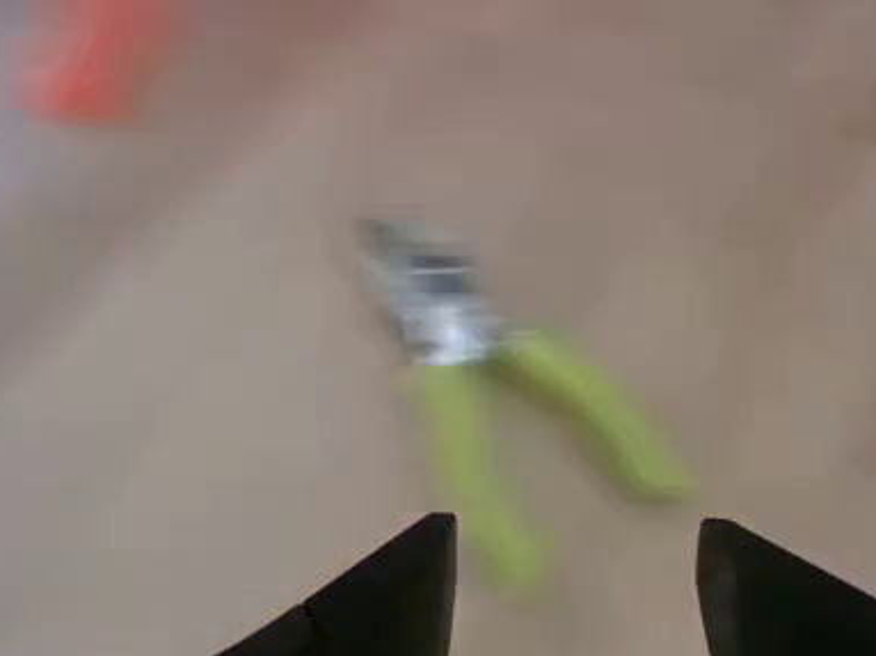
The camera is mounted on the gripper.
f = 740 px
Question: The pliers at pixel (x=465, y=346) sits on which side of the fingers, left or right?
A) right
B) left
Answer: B)

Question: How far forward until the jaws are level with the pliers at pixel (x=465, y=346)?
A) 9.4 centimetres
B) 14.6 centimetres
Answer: B)

